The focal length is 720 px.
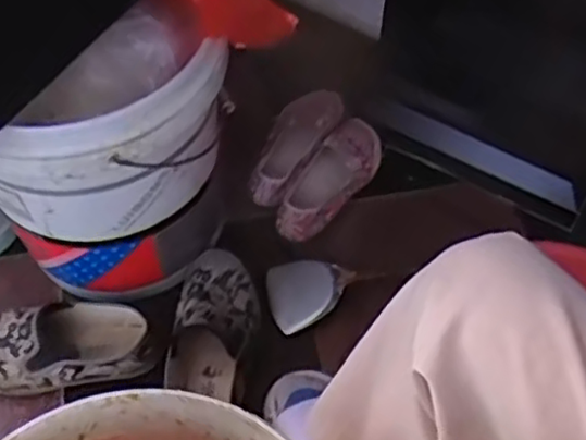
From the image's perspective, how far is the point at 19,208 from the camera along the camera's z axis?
746mm

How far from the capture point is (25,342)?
2.693 ft

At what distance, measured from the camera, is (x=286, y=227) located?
36.76 inches

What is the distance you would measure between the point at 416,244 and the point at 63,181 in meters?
0.589

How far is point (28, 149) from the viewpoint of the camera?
621mm

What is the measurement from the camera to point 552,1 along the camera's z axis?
89.8 centimetres

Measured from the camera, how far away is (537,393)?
0.404 m

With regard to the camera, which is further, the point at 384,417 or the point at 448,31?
the point at 448,31

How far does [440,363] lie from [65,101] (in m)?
0.441

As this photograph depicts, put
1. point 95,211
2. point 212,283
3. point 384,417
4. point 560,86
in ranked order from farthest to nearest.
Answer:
point 560,86 → point 212,283 → point 95,211 → point 384,417

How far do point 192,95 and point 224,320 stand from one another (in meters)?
0.282

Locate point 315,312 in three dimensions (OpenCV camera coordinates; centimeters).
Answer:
(2.9, 11.5, 89.8)

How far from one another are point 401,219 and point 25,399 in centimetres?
57.2

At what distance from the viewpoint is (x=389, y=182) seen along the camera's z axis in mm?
1067

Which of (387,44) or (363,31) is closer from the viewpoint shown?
(387,44)

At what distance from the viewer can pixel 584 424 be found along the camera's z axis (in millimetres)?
387

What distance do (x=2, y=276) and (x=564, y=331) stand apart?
0.782 m

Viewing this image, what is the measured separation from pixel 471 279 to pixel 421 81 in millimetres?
642

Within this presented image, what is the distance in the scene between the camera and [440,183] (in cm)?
104.1

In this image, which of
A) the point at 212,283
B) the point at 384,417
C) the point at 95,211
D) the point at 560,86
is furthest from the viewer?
the point at 560,86

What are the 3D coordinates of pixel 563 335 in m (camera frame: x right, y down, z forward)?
(0.149, 0.064, 0.397)

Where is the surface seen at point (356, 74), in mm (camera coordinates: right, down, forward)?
(91, -209, 1033)

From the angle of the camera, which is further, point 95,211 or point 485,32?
point 485,32
